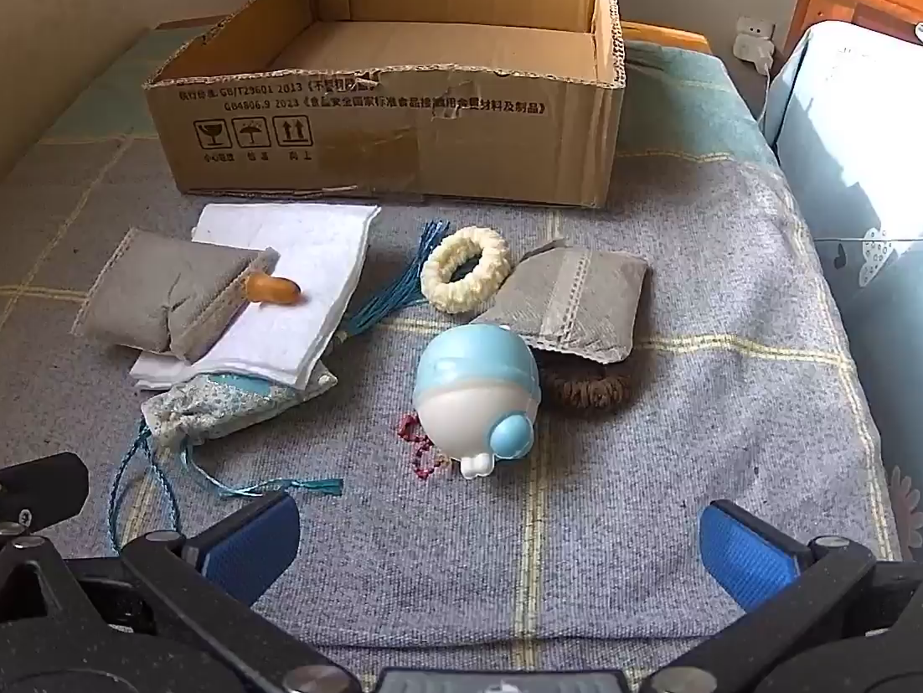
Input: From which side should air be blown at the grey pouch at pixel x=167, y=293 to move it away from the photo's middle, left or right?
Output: Right.
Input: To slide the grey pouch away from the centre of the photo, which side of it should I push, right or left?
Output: Right.
